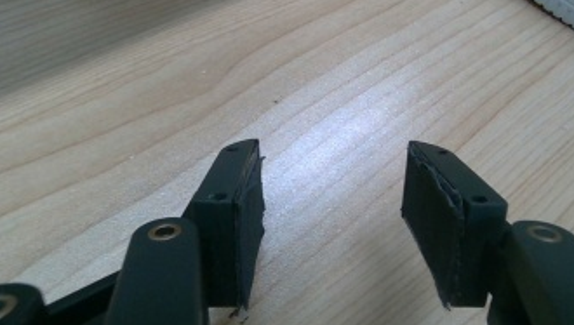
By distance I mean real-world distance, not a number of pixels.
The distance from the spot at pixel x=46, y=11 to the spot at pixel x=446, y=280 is 15.7 centimetres.
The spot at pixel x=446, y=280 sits 8.0 centimetres from the camera.
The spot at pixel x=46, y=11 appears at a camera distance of 14.1 centimetres.
